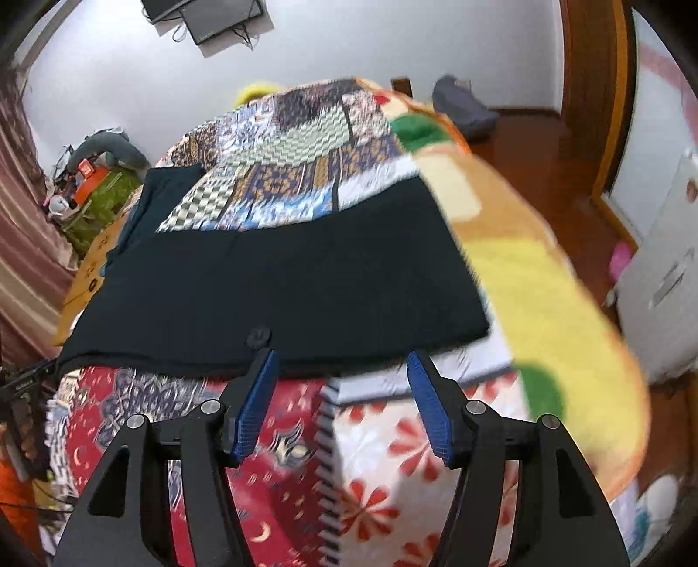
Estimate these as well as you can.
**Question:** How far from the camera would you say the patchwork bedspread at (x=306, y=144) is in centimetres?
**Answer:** ~50.6 centimetres

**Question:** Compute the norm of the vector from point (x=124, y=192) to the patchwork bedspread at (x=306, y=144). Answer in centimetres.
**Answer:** ~154.6 centimetres

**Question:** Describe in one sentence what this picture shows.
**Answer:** A two-fingered gripper reaches toward a dark piece of clothing laid out on a bed with a colorful patterned cover, in a room with a reddish-brown floor.

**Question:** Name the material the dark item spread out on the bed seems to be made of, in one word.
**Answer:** Fabric

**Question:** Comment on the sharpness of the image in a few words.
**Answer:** Somewhat soft and blurry.

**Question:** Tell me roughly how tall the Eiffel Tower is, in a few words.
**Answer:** About 330 meters.

